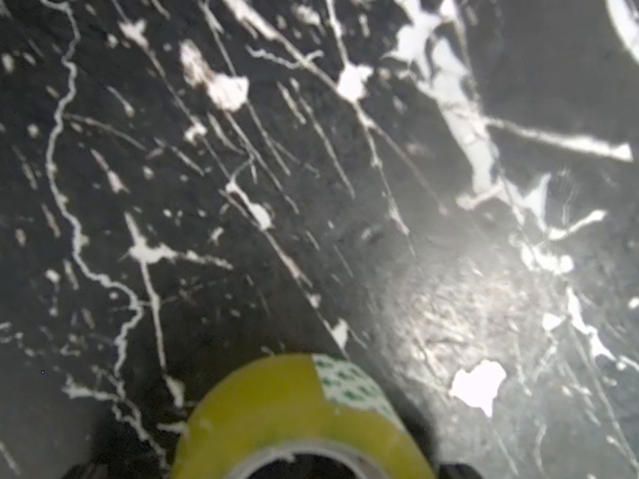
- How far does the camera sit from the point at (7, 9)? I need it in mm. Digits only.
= 78
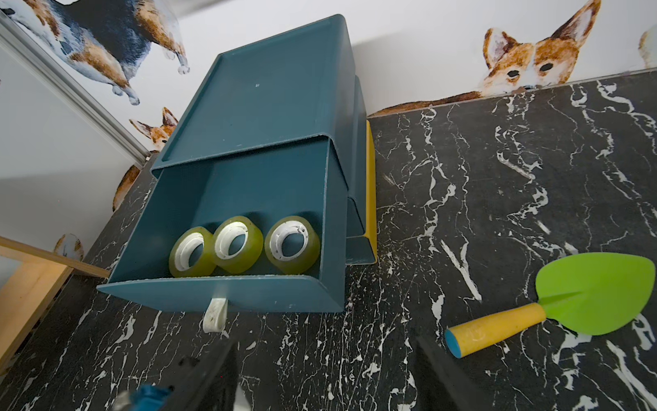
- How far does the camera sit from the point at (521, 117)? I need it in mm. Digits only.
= 439
